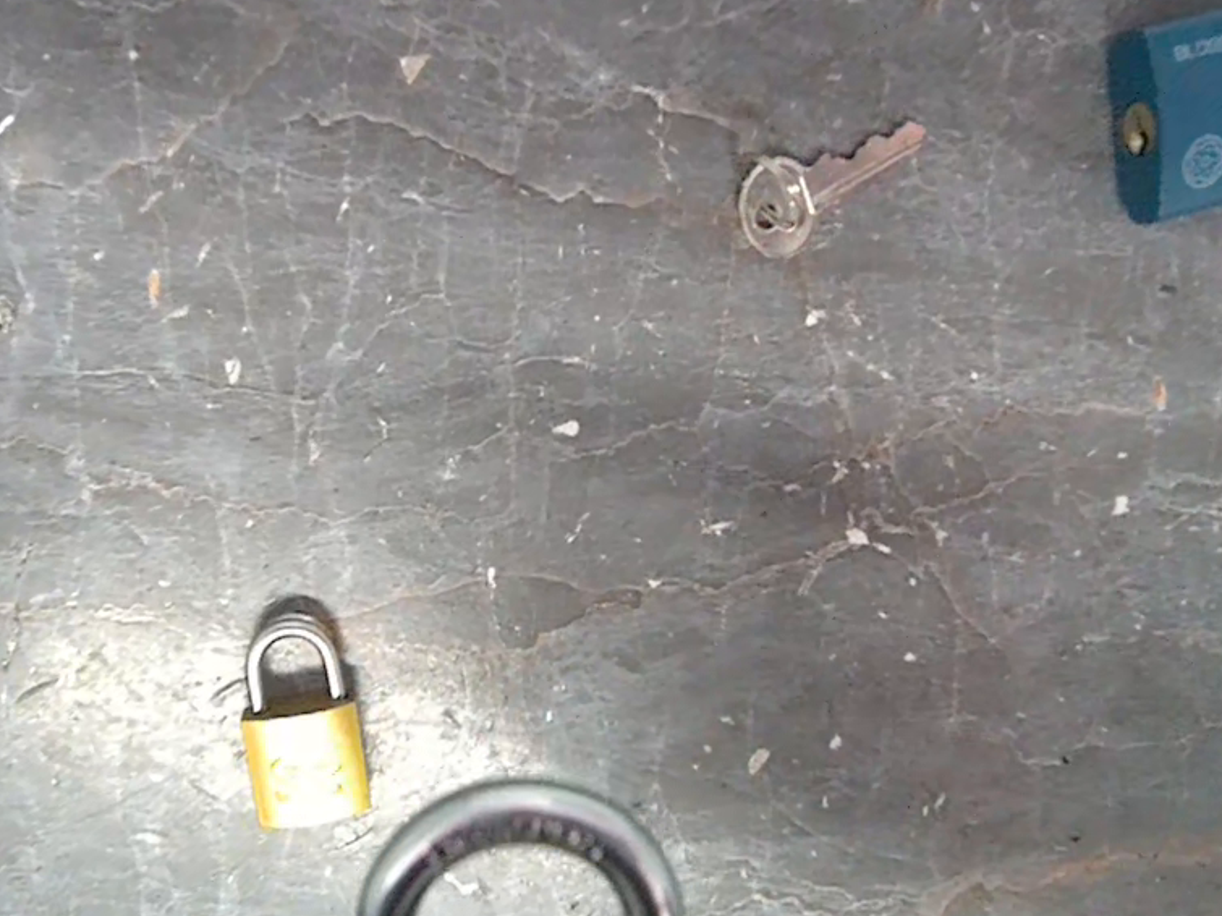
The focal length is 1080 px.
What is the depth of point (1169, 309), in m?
0.245
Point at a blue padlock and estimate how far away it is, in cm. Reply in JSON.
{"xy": [1211, 84], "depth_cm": 22.0}
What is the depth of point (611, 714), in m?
0.250
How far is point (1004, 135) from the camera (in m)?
0.232
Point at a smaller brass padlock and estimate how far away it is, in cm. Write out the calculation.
Pixel: (305, 746)
Endpoints: (281, 614), (317, 824)
Size in the image = √((317 − 281)² + (824 − 614)²) = 213 px
Real size ≈ 4.4 cm
Depth = focal length × real size ÷ size in the image = 1080 × 4.4 ÷ 213 = 22.3 cm
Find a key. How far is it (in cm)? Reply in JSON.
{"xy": [790, 193], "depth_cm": 22.7}
